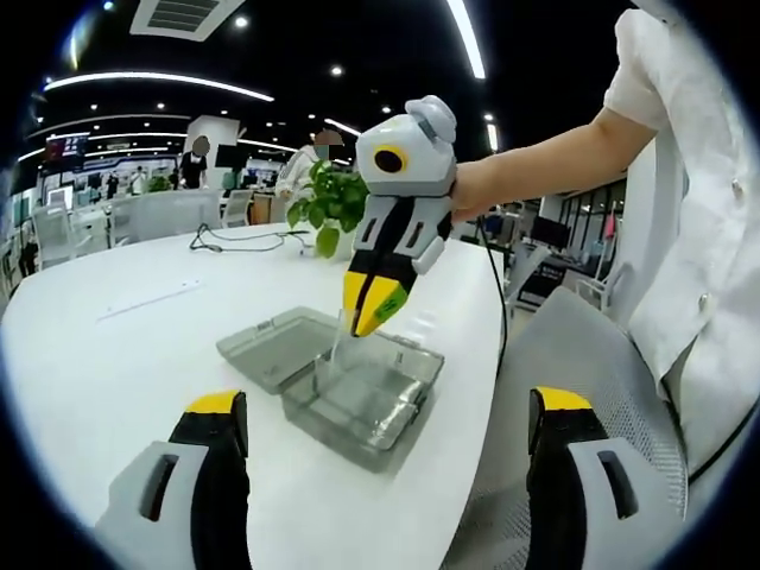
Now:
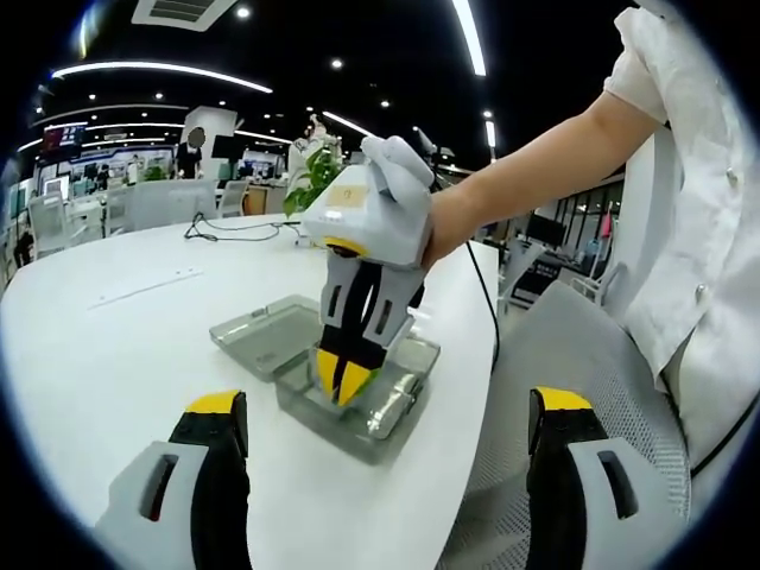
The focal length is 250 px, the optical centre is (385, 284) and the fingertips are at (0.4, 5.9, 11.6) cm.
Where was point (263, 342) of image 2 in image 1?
[269, 355]
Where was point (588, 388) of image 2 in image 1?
[590, 394]
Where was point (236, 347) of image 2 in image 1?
[243, 360]
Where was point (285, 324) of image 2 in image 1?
[291, 337]
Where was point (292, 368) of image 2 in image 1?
[298, 380]
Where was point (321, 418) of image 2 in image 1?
[326, 429]
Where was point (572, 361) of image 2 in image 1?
[575, 368]
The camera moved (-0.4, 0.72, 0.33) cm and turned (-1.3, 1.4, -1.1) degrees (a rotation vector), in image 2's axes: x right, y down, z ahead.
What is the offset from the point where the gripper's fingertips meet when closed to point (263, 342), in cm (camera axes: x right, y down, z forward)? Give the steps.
In image 1: (269, 355)
Lens distortion: too large to triangulate
Depth ~ 25.3 cm
Right of the camera ~ -13.8 cm
Down from the camera ~ 6.6 cm
Offset = (right, down, depth) - fingertips = (-13.8, 6.6, 25.3) - (0.4, 5.9, 11.6) = (-14.2, 0.7, 13.7) cm
Between the fingers? no
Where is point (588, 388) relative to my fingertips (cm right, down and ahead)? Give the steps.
In image 1: (590, 394)
Lens distortion: too large to triangulate
Depth ~ 16.5 cm
Right of the camera ~ 19.5 cm
Down from the camera ~ 10.1 cm
Offset = (right, down, depth) - fingertips = (19.5, 10.1, 16.5) - (0.4, 5.9, 11.6) = (19.1, 4.2, 4.9) cm
Between the fingers? no
